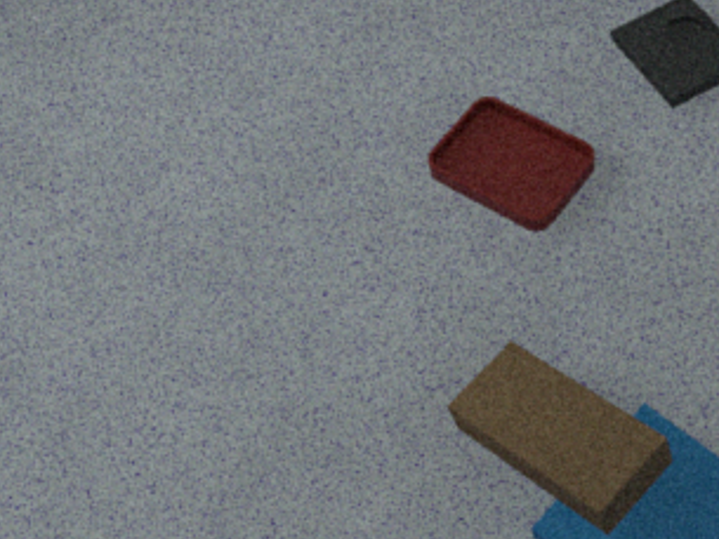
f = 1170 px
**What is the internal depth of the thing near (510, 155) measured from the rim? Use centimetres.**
0.8 centimeters

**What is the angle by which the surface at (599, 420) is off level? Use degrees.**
12 degrees

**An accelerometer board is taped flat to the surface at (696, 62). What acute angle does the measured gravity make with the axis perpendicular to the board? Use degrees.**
0 degrees

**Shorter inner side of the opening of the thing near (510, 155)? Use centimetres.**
5.1 centimeters

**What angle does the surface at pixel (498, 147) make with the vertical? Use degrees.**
90 degrees

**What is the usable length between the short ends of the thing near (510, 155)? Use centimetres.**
7.1 centimeters

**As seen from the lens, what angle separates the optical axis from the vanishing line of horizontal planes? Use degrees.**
56 degrees

